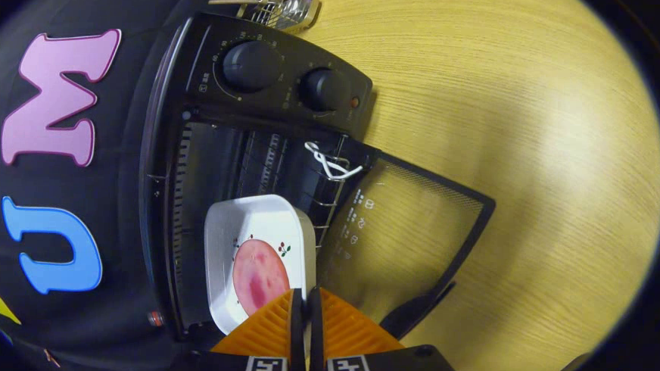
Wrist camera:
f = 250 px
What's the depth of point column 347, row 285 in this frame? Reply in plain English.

Estimated at 0.268 metres.

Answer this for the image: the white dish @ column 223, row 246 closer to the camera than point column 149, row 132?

No

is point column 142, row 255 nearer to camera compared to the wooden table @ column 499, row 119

No

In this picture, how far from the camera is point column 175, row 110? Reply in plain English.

Roughly 0.114 metres from the viewpoint.

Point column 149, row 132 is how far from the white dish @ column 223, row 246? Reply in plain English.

About 0.157 metres apart.

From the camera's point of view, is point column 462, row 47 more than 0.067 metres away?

Yes

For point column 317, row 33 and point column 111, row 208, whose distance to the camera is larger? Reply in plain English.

My answer is point column 111, row 208.

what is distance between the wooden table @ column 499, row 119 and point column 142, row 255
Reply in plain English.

Looks like 0.793 metres.

